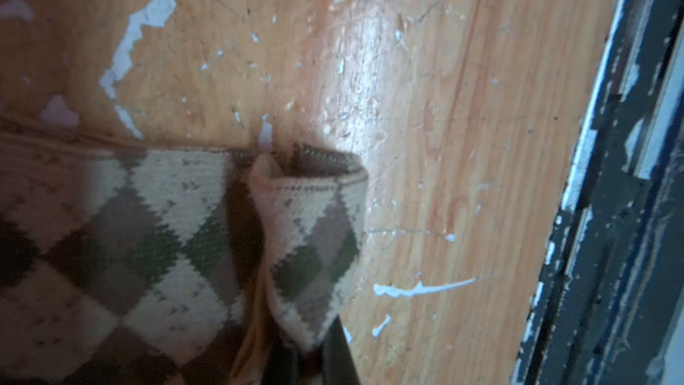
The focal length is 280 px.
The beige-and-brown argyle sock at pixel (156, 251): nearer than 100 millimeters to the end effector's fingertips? Yes
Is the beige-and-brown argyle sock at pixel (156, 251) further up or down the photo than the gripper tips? Up
